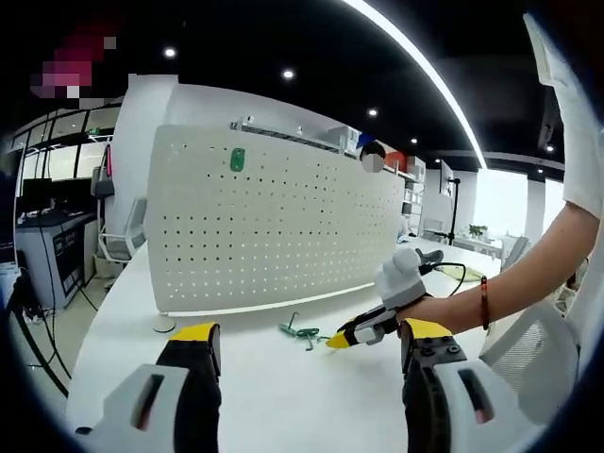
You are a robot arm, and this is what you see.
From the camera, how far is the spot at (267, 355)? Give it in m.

about 0.282 m

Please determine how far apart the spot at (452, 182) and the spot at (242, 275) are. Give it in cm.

about 240.0 cm

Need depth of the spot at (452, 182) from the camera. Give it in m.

about 1.814 m

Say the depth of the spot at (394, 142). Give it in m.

about 4.178 m

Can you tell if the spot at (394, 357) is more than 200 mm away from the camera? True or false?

true

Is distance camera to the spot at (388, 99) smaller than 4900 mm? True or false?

true

